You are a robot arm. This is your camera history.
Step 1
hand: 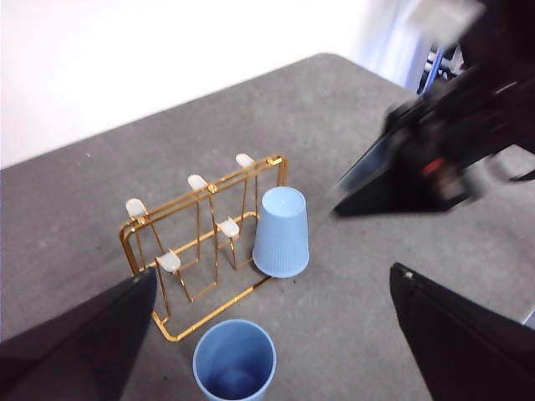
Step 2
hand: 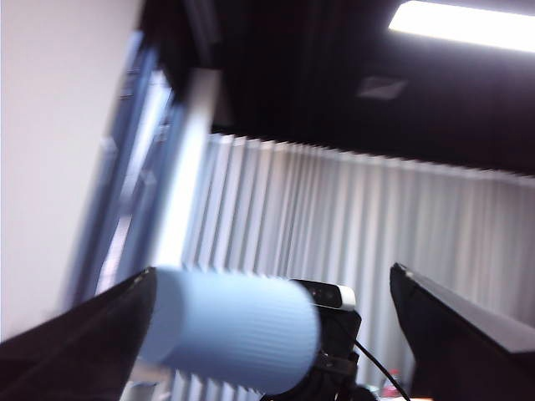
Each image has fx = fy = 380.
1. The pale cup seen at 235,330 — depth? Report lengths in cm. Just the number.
19.8
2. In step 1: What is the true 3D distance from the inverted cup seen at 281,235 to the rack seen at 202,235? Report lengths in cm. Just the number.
19.4
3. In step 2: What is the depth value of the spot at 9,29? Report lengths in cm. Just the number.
91.2
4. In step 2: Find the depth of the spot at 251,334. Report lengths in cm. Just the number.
19.8
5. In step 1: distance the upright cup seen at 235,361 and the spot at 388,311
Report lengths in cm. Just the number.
23.5
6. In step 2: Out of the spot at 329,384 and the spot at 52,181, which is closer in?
spot at 329,384
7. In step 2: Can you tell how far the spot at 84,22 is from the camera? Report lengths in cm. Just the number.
119.9
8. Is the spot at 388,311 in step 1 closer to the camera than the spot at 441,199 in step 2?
Yes.
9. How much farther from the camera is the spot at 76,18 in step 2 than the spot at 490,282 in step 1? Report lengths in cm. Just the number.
55.4
